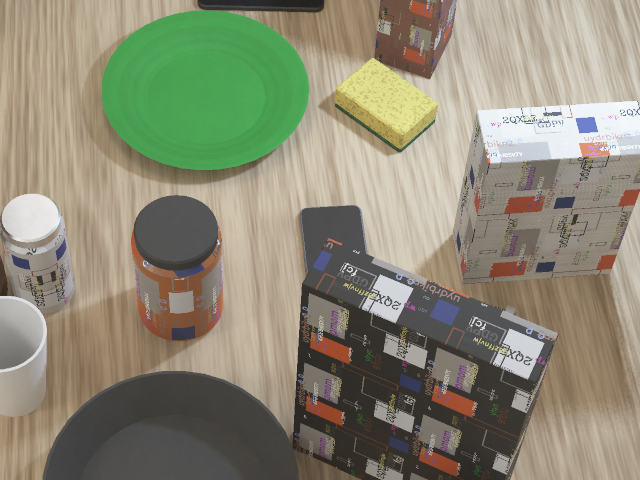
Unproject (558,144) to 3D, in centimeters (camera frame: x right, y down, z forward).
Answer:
(22.8, -9.1, 146.5)

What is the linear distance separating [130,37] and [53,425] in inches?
19.47

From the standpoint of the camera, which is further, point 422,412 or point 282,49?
point 282,49

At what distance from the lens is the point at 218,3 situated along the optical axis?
182.5 cm

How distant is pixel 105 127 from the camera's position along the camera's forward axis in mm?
1723

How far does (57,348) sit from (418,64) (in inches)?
21.10

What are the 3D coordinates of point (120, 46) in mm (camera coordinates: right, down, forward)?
(-230, -223, 1764)

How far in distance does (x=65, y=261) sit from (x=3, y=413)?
0.530 feet

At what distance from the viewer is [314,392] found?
139.5cm

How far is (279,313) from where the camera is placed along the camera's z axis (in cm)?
159.4

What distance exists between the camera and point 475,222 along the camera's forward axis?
152.9 centimetres

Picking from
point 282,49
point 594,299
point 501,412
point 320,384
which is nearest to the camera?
point 501,412

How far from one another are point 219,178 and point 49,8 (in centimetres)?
32.3

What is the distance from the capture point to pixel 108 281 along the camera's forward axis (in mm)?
1608

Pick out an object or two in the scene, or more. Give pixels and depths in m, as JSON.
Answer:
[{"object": "box", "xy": [410, 374], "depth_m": 1.293}, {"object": "sponge", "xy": [386, 104], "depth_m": 1.714}]

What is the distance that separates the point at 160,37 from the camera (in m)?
1.783

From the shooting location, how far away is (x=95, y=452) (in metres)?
1.491

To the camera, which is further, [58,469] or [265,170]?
[265,170]
